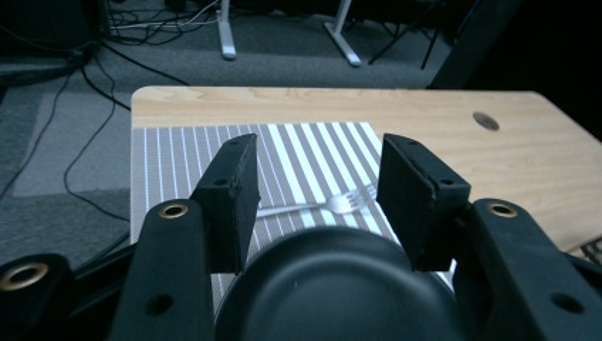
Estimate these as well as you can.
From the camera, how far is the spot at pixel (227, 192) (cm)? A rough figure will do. 8 centimeters
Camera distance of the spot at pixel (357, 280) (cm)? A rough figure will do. 27 centimeters
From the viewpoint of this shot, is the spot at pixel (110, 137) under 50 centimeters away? no
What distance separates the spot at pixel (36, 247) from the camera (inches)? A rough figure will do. 33 inches
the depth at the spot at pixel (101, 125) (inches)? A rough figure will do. 47 inches
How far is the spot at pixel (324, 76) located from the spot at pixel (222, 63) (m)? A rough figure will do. 0.57 meters
